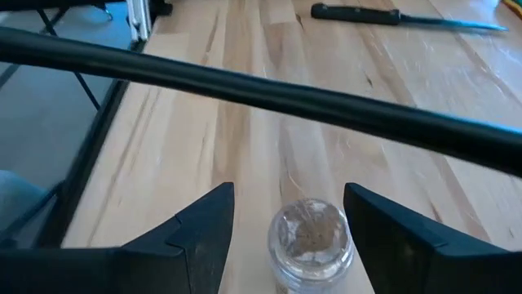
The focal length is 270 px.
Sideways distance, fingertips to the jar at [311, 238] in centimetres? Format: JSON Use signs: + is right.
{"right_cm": 0.9}
